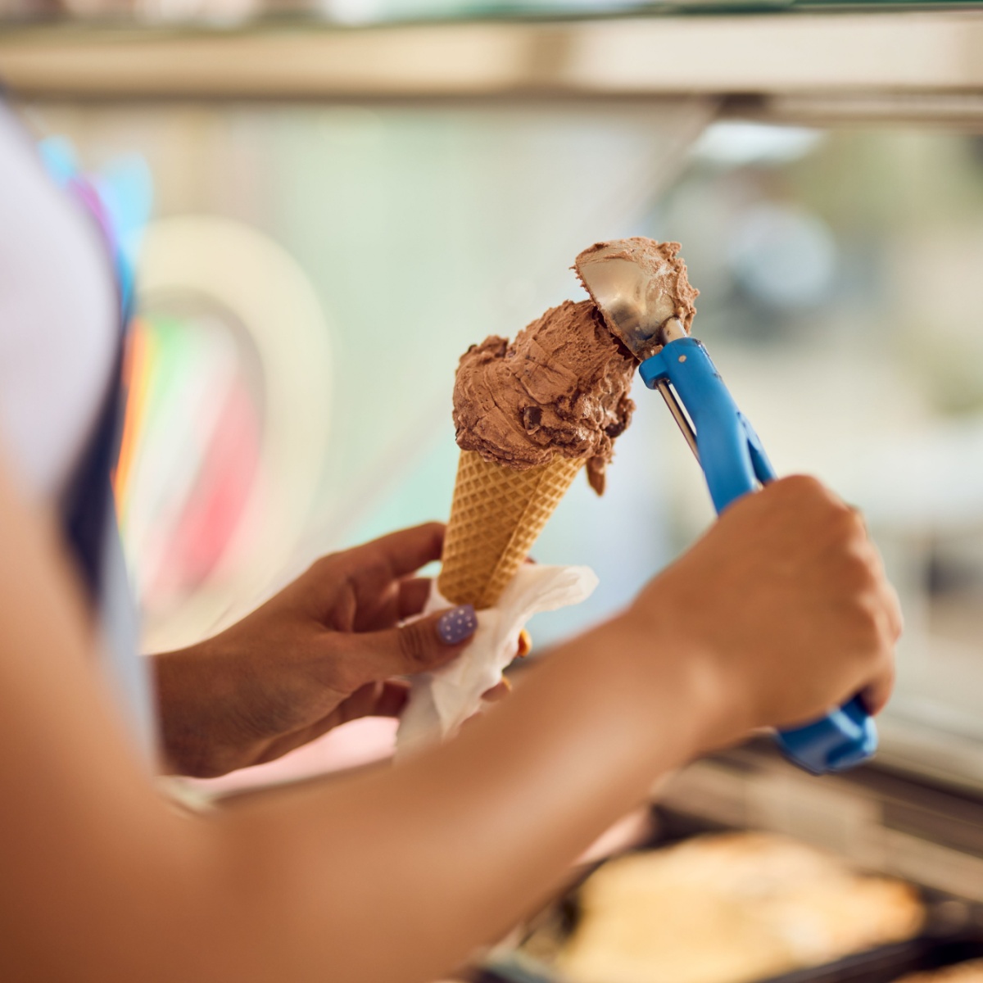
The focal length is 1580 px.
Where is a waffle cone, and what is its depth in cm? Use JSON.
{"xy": [496, 523], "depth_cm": 63.7}
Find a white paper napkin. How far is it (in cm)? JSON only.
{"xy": [485, 652], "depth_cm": 62.3}
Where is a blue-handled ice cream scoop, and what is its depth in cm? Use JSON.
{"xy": [704, 427], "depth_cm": 53.6}
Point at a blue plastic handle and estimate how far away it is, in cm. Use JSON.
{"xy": [731, 482], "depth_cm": 53.0}
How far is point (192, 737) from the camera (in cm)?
66.6
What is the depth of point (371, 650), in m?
0.649
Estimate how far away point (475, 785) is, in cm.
46.6
